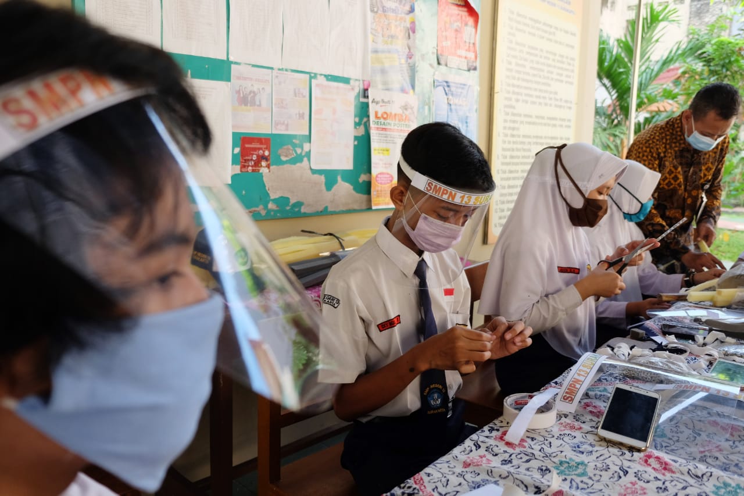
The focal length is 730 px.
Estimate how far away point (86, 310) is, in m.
0.593
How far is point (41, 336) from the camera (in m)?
0.591
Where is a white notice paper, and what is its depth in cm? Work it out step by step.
Position in the image: (217, 122)
Opposite edges: (210, 81), (226, 183)
Span in pixels = sqrt((226 - 210)^2 + (183 - 81)^2) = 103 px
Actual span ≈ 24.7 cm
Distance = focal length * actual span / span in pixels = 730 * 24.7 / 103 = 175.1 cm
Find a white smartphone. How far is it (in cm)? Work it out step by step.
Position in the image: (630, 417)
Opposite edges: (622, 443), (638, 387)
Span in pixels = sqrt((638 - 622)^2 + (443 - 387)^2) = 58 px
Actual span ≈ 8.7 cm
Distance = focal length * actual span / span in pixels = 730 * 8.7 / 58 = 109.5 cm
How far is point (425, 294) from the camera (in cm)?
140.0
